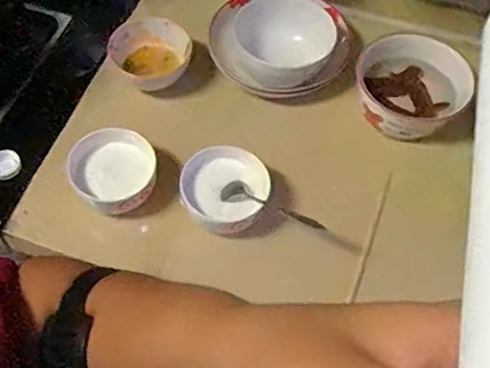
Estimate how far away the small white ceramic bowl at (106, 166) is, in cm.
71.1
